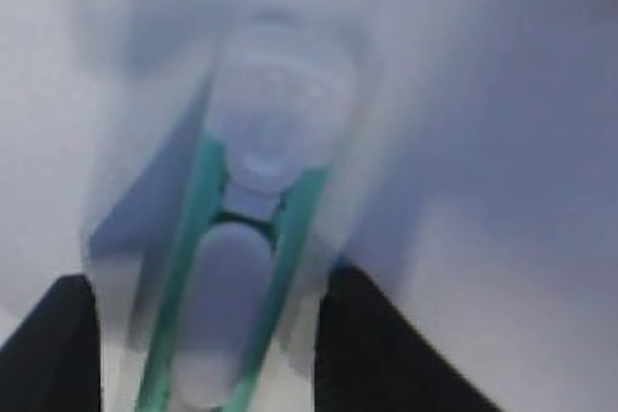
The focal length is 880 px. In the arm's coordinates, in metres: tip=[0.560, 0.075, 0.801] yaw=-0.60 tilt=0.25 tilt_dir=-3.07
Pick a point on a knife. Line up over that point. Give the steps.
Knife: pixel (236, 256)
Going straight down, the gripper lands at: (203, 298)
Gap right in the image ~ 0.005 m
Gap up in the image ~ 0.016 m
Image right, in the arm's axes = (cos(yaw), sin(yaw)) = (cos(-0.60), sin(-0.60)) = (0.825, -0.565)
Image up, in the arm's axes = (-sin(yaw), cos(yaw)) = (0.565, 0.825)
Move = gap right * image right + gap up * image up = 0.005 * (0.825, -0.565) + 0.016 * (0.565, 0.825) = (0.013, 0.010) m
New position = tip + move = (0.560, 0.075) + (0.013, 0.010) = (0.573, 0.085) m
Distance to move = sqrt(0.013**2 + 0.010**2) = 0.016 m
Lined up before moving (within 0.02 m)? 0.016 < 0.02, so yes
